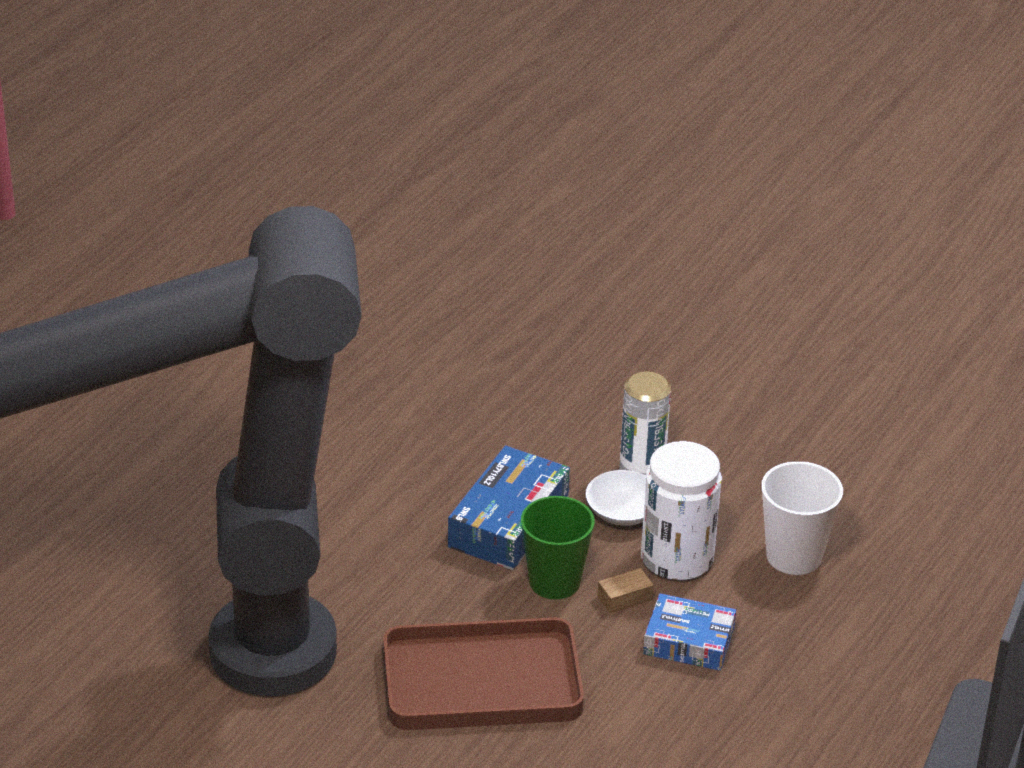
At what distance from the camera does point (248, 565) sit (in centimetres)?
272.4

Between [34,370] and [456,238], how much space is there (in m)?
1.013

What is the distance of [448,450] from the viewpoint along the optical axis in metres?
3.153

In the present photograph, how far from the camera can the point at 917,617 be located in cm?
294.8

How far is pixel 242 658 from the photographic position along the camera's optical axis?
111.22 inches

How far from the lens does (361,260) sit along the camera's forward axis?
3.445 metres

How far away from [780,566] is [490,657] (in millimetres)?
354

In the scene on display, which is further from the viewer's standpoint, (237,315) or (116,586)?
(116,586)

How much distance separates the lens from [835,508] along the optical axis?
294.4cm

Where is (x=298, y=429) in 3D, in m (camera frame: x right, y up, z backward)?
(-0.210, -0.045, -2.644)

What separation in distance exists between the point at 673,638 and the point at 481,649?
207mm

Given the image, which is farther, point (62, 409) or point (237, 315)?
point (62, 409)

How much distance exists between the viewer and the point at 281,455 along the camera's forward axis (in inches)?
104.74

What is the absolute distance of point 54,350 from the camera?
2.565 metres

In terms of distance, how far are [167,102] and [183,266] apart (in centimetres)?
38.9

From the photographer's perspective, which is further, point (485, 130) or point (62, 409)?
point (485, 130)

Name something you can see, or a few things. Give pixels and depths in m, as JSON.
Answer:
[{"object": "bowl", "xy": [618, 497], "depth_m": 3.088}]

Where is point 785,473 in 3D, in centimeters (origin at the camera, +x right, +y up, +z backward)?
(30.5, -10.0, -299.5)
